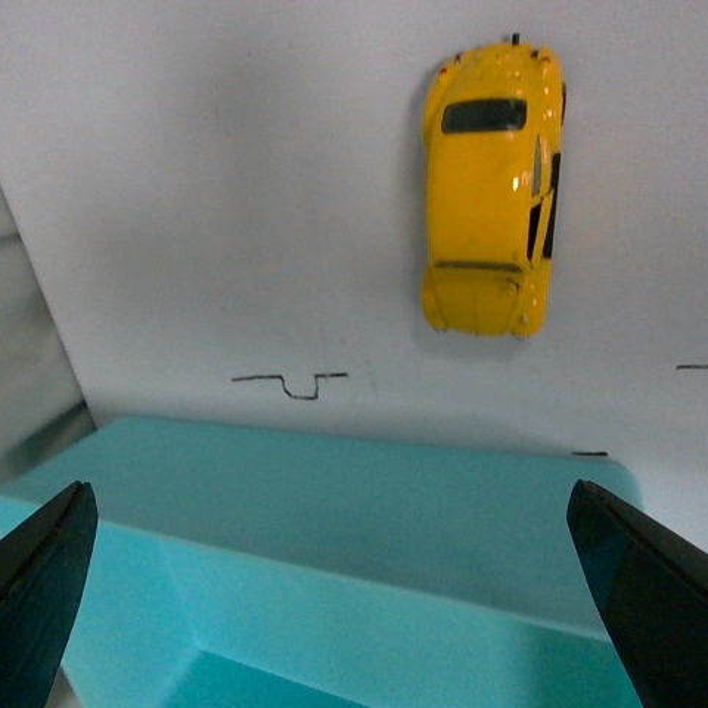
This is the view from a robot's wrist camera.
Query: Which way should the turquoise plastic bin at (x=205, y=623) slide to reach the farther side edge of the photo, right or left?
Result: right
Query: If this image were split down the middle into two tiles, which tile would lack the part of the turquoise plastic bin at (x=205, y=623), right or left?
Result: right
